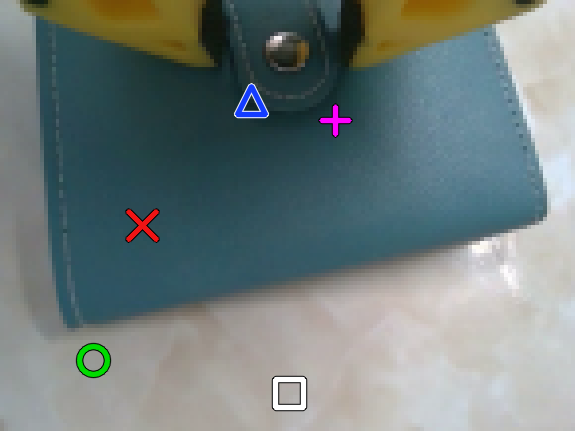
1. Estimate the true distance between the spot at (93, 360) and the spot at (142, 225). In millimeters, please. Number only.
31
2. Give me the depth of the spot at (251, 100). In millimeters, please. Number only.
89
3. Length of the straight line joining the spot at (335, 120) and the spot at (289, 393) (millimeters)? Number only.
60
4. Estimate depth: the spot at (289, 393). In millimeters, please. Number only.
90
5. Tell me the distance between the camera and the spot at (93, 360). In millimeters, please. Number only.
86
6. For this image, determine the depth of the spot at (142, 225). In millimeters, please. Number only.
82
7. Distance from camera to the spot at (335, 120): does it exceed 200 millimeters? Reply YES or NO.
NO.
